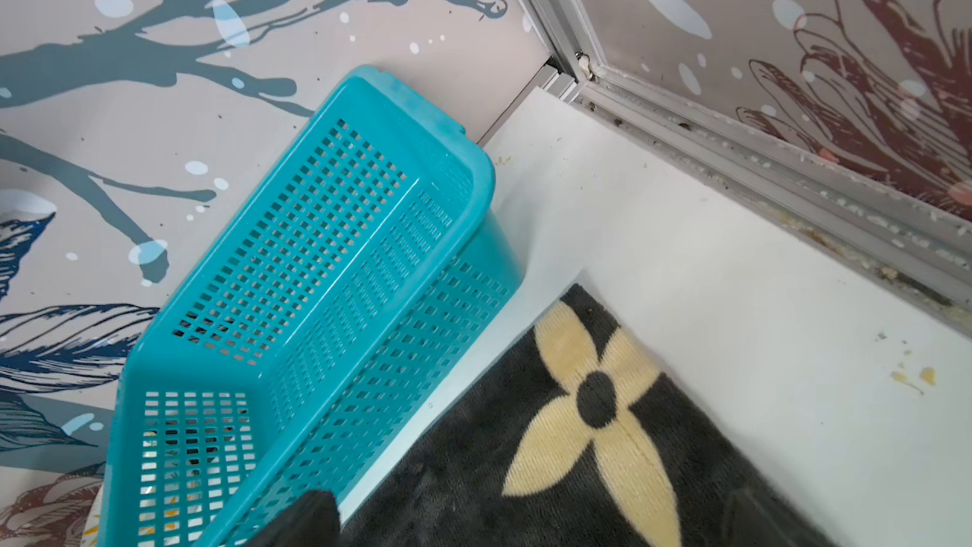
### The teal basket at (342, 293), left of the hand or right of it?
Left.

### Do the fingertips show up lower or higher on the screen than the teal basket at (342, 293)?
Lower.

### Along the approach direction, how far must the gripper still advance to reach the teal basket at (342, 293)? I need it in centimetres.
31.1 centimetres.

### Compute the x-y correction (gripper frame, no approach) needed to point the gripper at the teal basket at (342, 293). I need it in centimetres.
19.3 centimetres to the left, then 11.4 centimetres down.

